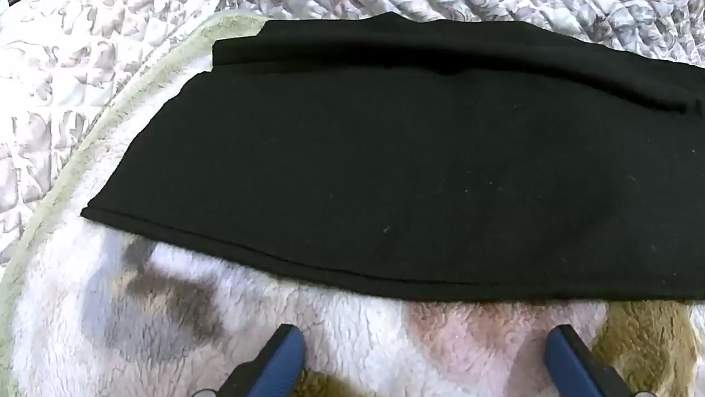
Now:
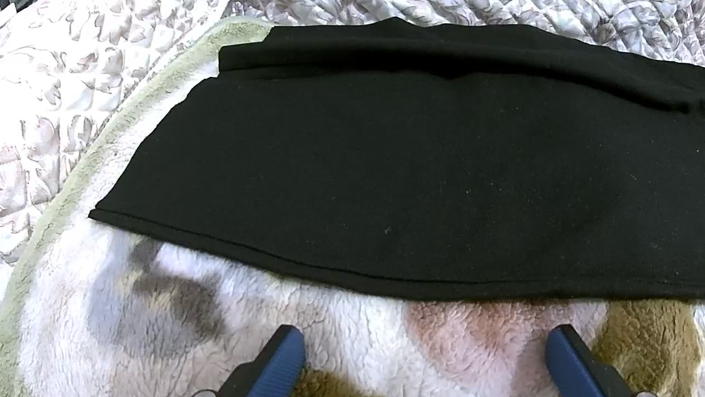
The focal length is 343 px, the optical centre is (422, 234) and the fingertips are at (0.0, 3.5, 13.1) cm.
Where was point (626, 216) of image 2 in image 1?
[625, 218]
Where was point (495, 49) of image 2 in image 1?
[493, 46]
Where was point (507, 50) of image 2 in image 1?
[504, 47]
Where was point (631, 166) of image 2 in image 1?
[630, 167]
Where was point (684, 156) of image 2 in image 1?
[682, 157]
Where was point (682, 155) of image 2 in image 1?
[680, 156]
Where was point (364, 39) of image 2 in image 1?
[360, 34]
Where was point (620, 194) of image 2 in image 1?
[620, 195]
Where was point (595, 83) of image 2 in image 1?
[593, 82]
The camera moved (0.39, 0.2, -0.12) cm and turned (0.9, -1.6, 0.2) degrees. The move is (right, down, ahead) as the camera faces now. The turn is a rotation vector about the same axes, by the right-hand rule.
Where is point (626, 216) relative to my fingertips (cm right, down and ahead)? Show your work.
Match in image 1: (625, 218)
Lens distortion: large, but it has little effect on this depth
With the camera's turn undone = (625, 218) rotated by (-0.9, 1.6, -0.2) degrees = (638, 222)
Parallax in x = 638 - 626 = 12 px
Pixels from centre = 638 - 422 = 216 px
Depth = (focal length * move right - pixels from centre * move ahead) / parallax = (343 * 0.39 - 216 * (-0.12)) / 12 = (133.77 - (-25.92)) / 12 = 159.69 / 12 = 13.3 cm
Right of the camera ~ 9.0 cm
Down from the camera ~ -0.8 cm
Offset = (right, down, depth) - fingertips = (9.0, -0.8, 13.3) - (0.0, 3.5, 13.1) = (9.0, -4.3, 0.2) cm
Would the fingertips close on that exact spot? no
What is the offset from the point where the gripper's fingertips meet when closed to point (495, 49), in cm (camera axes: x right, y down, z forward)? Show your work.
Match in image 1: (493, 46)
Lens distortion: too large to triangulate
Depth by eye ~ 22.6 cm
Right of the camera ~ 5.4 cm
Down from the camera ~ -13.8 cm
Offset = (right, down, depth) - fingertips = (5.4, -13.8, 22.6) - (0.0, 3.5, 13.1) = (5.4, -17.3, 9.5) cm
Would the fingertips close on that exact spot? no
